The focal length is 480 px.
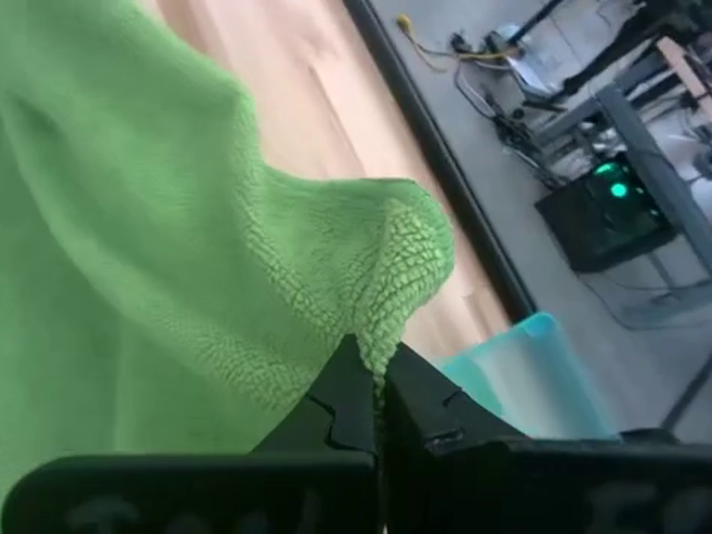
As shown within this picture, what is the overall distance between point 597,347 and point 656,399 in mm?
478

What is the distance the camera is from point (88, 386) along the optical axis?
0.193 m

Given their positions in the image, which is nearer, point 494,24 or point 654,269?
point 654,269

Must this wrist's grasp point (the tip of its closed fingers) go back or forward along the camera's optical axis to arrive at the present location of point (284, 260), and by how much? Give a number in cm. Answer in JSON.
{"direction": "forward", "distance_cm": 2.3}

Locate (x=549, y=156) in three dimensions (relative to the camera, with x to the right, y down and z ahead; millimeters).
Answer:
(1182, -681, 3073)

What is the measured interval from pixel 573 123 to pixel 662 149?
0.484 metres

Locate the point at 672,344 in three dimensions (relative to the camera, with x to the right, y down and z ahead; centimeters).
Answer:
(186.9, 46.3, 301.0)

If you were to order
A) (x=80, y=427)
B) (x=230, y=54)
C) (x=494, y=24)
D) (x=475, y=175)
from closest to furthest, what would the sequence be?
1. (x=80, y=427)
2. (x=230, y=54)
3. (x=475, y=175)
4. (x=494, y=24)

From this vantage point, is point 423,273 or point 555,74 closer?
point 423,273

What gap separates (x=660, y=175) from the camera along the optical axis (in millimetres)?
2477

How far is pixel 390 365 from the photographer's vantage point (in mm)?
87

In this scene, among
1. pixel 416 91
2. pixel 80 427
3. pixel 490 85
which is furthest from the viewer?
pixel 490 85

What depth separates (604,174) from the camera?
2.546 meters

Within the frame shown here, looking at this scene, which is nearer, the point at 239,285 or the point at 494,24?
the point at 239,285

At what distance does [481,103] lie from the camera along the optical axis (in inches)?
115.77

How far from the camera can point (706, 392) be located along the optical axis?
9.868ft

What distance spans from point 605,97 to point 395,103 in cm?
275.1

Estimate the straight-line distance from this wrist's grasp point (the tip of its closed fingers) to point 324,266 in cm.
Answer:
2.9

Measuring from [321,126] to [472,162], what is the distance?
7.456 ft

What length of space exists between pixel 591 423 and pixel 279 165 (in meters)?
0.282

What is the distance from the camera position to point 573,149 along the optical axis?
3.035 metres

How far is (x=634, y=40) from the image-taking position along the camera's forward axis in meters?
2.825

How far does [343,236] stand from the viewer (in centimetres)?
13.2

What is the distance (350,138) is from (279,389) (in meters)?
0.304

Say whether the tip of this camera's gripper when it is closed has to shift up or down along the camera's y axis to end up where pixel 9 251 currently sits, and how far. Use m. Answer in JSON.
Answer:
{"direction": "up", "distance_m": 0.026}

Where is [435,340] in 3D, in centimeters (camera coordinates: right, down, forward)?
(5.6, 5.3, 35.5)

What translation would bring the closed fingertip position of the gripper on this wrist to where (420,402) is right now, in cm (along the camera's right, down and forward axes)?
(0.9, 0.1, -3.7)
